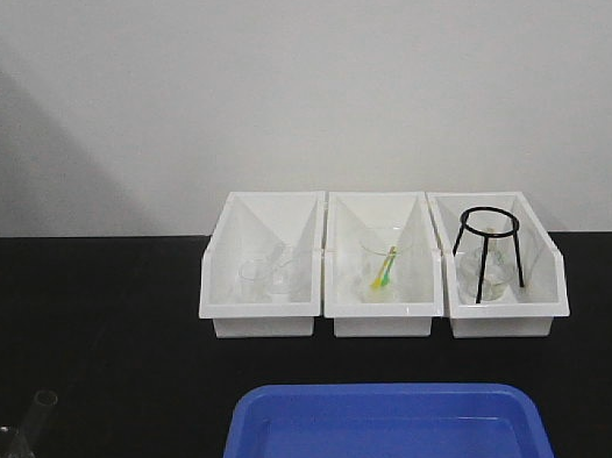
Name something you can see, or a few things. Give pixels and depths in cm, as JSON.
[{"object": "glass flask in right bin", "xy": [496, 283], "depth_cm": 86.3}, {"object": "glassware in left bin", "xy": [271, 279], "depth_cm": 87.6}, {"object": "black wire tripod stand", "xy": [463, 219], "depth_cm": 92.1}, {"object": "beaker in middle bin", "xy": [383, 251], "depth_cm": 93.8}]
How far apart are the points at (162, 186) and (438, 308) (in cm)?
52.3
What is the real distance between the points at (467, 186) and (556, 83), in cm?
22.2
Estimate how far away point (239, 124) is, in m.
0.929
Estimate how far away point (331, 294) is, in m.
0.740
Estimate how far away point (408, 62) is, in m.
0.894
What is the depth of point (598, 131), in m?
0.957
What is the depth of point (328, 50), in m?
0.887
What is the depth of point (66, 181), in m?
0.969
